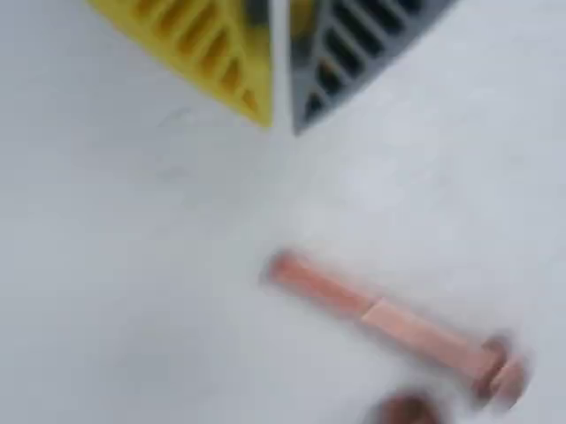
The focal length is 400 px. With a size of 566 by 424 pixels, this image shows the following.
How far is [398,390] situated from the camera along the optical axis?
182 mm

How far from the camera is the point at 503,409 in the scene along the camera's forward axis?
175mm

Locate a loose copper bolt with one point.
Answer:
(380,321)
